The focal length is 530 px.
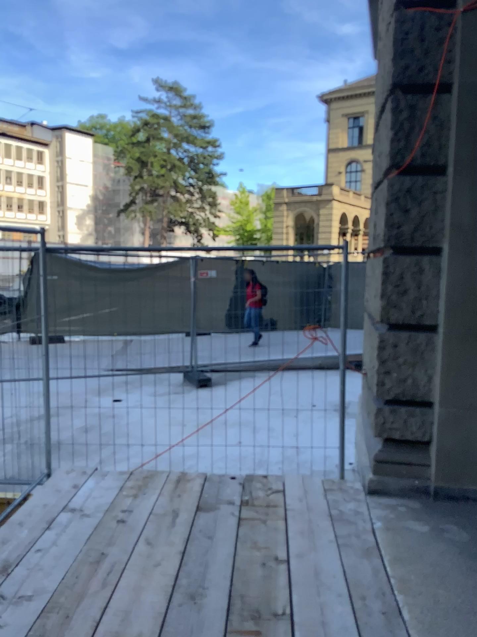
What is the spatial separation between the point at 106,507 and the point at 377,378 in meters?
1.95

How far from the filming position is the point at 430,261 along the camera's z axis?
340cm

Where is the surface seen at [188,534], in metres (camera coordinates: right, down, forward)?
(-0.28, 1.28, 3.01)

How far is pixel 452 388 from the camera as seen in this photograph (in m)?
3.30

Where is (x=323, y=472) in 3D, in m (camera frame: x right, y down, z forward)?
(0.74, 1.39, 4.55)

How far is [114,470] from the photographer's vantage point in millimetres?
3881

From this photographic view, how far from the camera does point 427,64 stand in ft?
10.9

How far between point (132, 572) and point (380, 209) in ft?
8.57

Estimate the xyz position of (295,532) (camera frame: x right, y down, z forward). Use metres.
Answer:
(0.34, 1.28, 3.05)

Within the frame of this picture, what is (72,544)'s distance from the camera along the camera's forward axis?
288cm

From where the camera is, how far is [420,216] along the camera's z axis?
3.38 m

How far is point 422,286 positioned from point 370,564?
171 cm

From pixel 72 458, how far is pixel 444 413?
2.76 m

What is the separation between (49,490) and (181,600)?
59.0 inches

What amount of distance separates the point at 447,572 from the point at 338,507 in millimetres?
825

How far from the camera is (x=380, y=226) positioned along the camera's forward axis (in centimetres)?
348

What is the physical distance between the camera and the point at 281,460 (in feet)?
16.1

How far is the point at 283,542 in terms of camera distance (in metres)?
2.94
